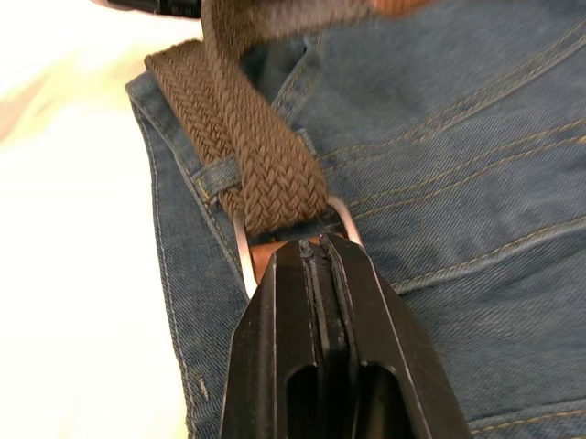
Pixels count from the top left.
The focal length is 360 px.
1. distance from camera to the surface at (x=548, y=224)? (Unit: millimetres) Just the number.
111
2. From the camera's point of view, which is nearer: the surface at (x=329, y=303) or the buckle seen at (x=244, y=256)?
surface at (x=329, y=303)
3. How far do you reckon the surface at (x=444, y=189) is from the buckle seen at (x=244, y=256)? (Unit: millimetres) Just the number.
75
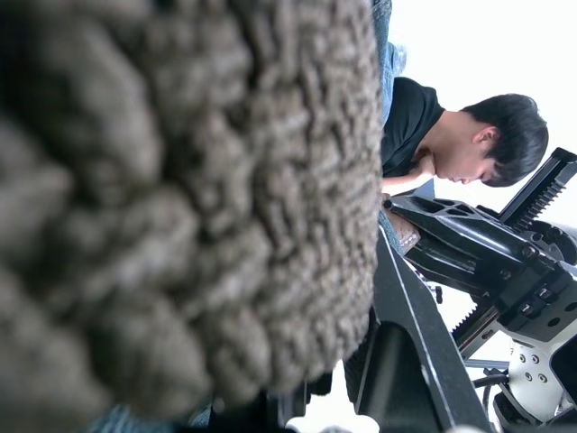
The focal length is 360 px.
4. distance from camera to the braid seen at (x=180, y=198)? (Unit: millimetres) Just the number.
46
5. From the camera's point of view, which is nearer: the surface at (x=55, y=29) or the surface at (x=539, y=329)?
surface at (x=55, y=29)
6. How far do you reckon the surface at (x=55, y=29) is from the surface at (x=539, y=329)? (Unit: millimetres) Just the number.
180
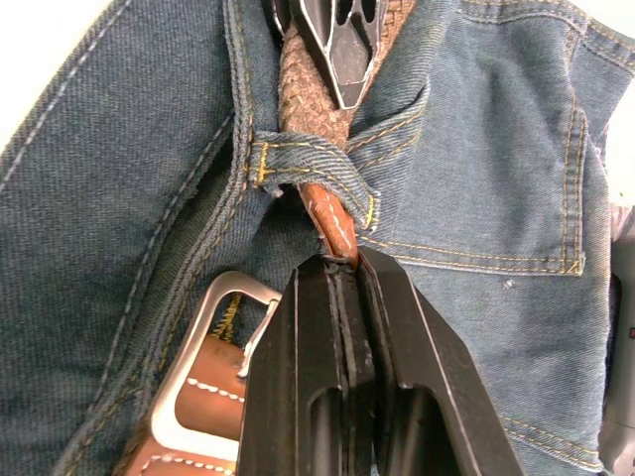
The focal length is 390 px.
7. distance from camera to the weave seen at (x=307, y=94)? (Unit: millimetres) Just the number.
92
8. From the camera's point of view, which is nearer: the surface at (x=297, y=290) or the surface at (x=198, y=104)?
surface at (x=297, y=290)
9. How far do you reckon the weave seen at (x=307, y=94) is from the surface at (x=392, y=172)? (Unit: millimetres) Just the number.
38
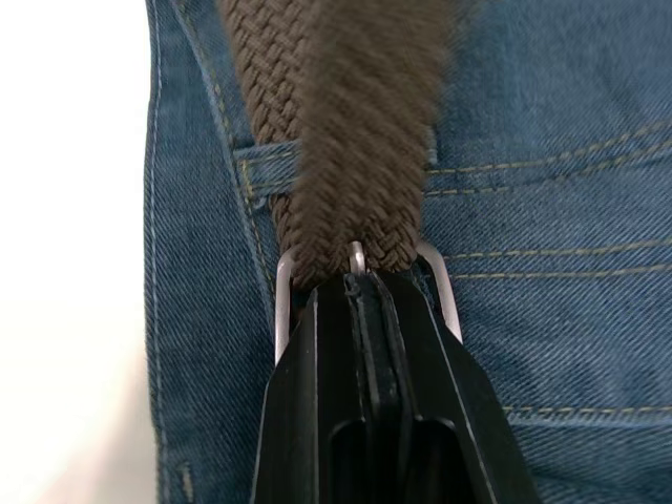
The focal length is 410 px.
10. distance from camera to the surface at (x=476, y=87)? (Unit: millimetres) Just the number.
111
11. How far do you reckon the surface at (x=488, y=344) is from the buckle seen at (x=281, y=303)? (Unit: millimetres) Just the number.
46
